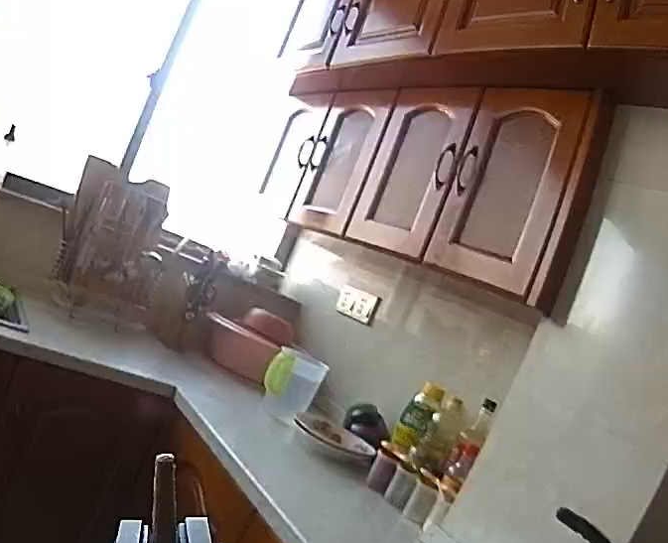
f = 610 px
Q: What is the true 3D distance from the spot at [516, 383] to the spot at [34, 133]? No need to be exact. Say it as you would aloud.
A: one hundred fifty-two centimetres
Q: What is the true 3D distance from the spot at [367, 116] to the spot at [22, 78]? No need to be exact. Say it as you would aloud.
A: one hundred three centimetres
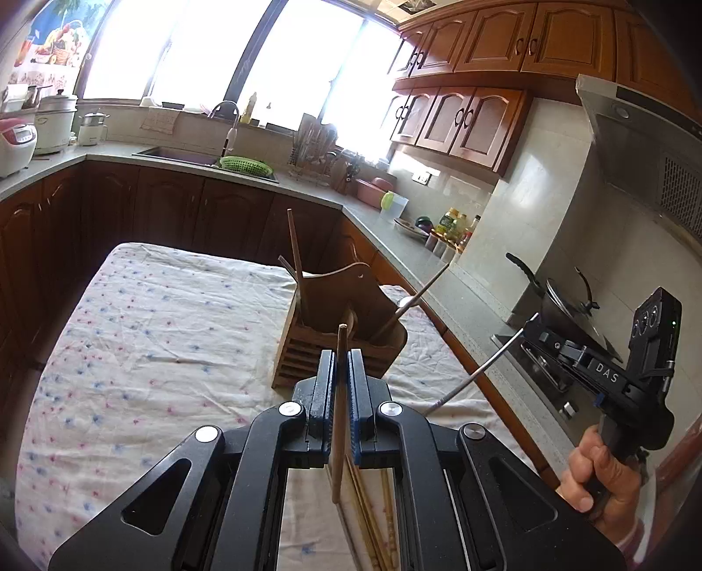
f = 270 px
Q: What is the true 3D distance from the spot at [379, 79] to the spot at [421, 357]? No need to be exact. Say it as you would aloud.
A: two hundred three centimetres
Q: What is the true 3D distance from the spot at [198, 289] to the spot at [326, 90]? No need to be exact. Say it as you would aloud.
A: one hundred eighty-four centimetres
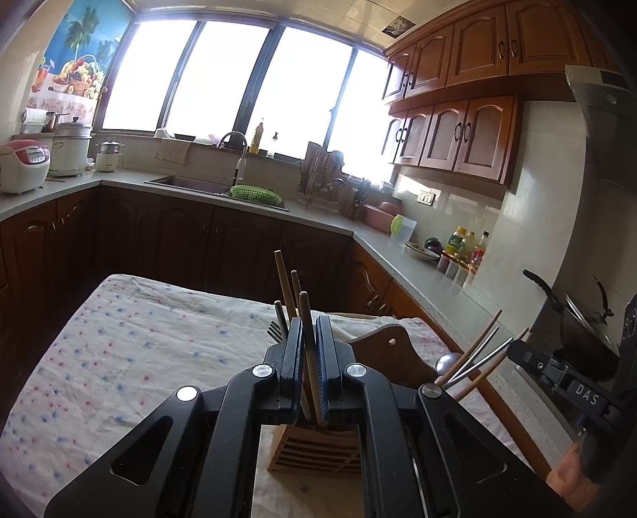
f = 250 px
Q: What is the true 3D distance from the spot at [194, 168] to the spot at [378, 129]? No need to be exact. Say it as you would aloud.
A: one hundred forty-three centimetres
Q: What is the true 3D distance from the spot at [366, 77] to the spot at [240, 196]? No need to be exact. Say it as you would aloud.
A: one hundred forty-eight centimetres
